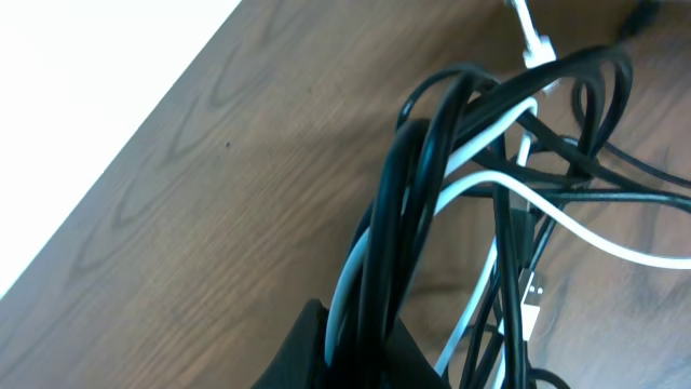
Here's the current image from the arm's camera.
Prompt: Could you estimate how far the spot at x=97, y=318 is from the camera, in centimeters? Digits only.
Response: 41.2

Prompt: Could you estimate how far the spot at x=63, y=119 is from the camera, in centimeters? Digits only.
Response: 44.2

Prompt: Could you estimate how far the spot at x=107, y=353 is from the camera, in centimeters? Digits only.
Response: 38.9

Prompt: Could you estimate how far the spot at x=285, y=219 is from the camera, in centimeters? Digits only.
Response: 35.5

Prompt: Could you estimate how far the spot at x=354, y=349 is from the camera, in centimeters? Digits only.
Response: 7.2

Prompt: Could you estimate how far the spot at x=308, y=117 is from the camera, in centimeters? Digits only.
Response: 38.8

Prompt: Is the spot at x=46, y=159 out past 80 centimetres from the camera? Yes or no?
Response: No.

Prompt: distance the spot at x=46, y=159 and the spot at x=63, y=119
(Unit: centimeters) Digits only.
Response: 6.0

